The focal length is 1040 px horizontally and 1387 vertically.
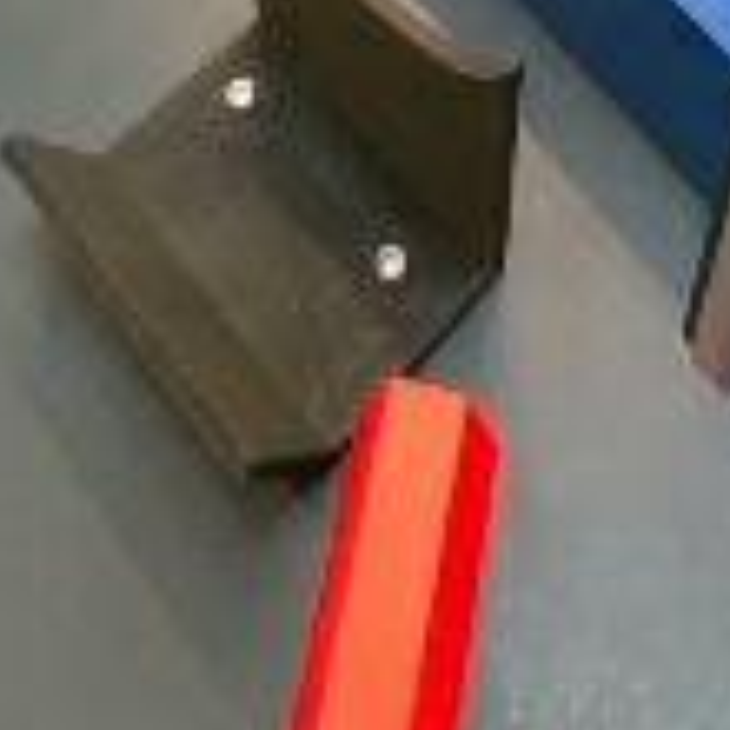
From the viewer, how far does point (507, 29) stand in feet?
1.257

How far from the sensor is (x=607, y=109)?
0.366 meters

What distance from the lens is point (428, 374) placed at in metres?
0.328

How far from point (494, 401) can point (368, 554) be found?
0.242ft

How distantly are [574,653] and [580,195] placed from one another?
12.2 centimetres

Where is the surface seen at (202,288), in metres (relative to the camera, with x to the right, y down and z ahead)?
(-0.051, -0.019, 0.334)

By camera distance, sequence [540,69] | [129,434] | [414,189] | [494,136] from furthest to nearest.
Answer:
[540,69], [414,189], [129,434], [494,136]

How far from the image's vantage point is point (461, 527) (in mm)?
276

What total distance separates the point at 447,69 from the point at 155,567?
0.137 m

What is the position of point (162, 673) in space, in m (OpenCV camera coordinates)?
(-0.055, 0.063, 0.295)

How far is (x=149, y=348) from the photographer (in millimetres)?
294

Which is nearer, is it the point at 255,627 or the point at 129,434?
the point at 255,627

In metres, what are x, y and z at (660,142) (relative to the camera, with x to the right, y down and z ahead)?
(0.105, -0.059, 0.357)

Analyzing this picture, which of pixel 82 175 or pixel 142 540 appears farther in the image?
pixel 82 175

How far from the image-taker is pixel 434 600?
0.262 m

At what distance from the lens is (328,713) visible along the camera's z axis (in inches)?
9.93

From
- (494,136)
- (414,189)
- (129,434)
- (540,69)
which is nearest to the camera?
(494,136)

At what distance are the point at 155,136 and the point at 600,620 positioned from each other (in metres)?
0.192

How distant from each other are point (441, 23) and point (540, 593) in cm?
17.2

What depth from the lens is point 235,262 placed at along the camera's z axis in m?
0.339

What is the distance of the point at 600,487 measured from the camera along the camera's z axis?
31.0 centimetres

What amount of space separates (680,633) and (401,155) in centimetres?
14.3

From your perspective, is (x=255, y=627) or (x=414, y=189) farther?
(x=414, y=189)
